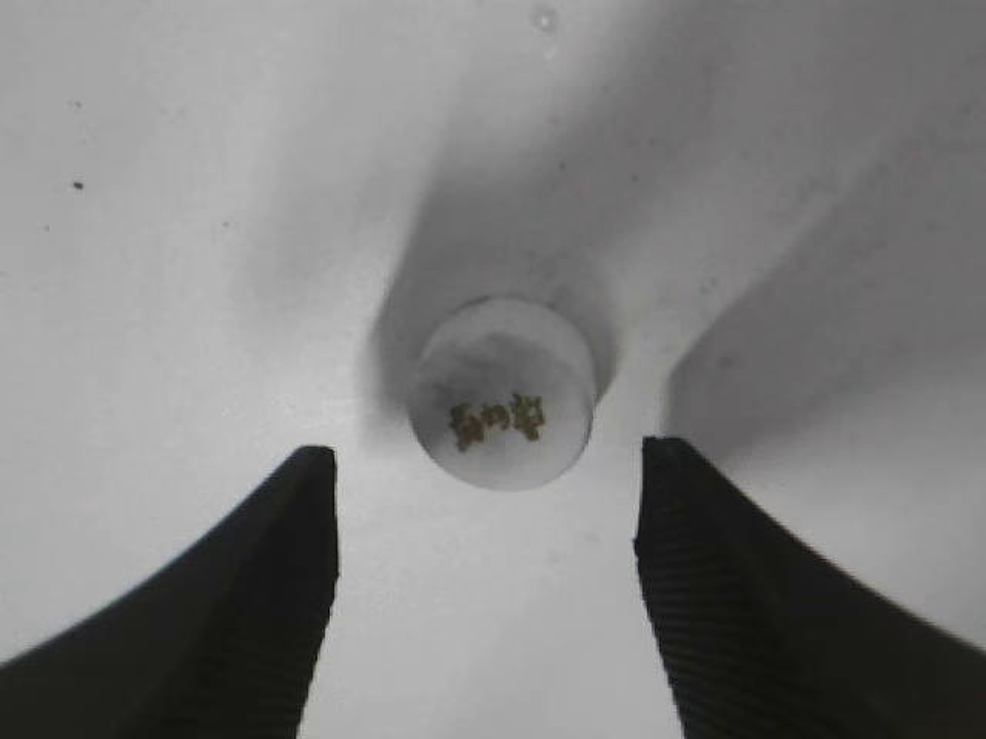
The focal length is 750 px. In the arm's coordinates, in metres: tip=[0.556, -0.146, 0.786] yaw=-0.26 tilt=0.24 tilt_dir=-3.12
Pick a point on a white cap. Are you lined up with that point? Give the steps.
White cap: at (503, 394)
Where the gripper would land: (498, 471)
Offset right in the image: about 0.002 m
Offset up in the image: about 0.022 m
Image right, in the arm's axes = (cos(yaw), sin(yaw)) = (cos(-0.26), sin(-0.26)) = (0.966, -0.257)
Image up, in the arm's axes = (-sin(yaw), cos(yaw)) = (0.257, 0.966)
Move = offset right * image right + offset up * image up = 0.002 * (0.966, -0.257) + 0.022 * (0.257, 0.966) = (0.008, 0.021) m
Target = tip + move = (0.556, -0.146) + (0.008, 0.021) = (0.564, -0.125) m
Distance to move = sqrt(0.008^2 + 0.021^2) = 0.022 m
Lined up (within 0.02 m)? 0.022 >= 0.02, so no
